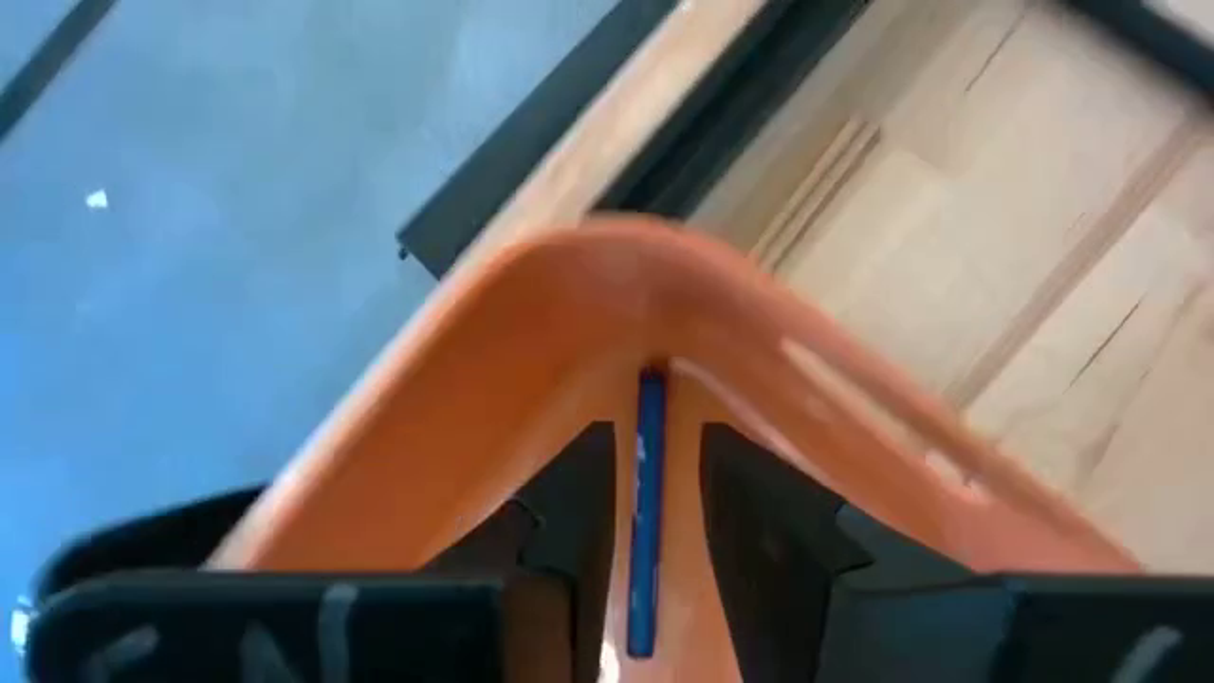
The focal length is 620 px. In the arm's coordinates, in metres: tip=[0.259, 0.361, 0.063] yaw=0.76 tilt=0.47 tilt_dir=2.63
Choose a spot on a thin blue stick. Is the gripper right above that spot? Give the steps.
Thin blue stick: pixel (647, 522)
Going straight down, the gripper lands at: (682, 437)
Error right in the picture ≈ -0.010 m
Error up in the picture ≈ -0.024 m
Picture right, in the arm's axes = (cos(yaw), sin(yaw)) = (cos(0.76), sin(0.76)) = (0.725, 0.689)
Picture up, in the arm's axes = (-sin(yaw), cos(yaw)) = (-0.689, 0.725)
Move = error right × picture right + error up × picture up = -0.010 × (0.725, 0.689) + (-0.024) × (-0.689, 0.725) = (0.009, -0.024) m
Goal = tip + move = (0.259, 0.361) + (0.009, -0.024) = (0.268, 0.337) m
Length of the move = √(0.009² + (-0.024)²) = 0.026 m
Lined up (within 0.02 m)? 0.026 ≥ 0.02, so no
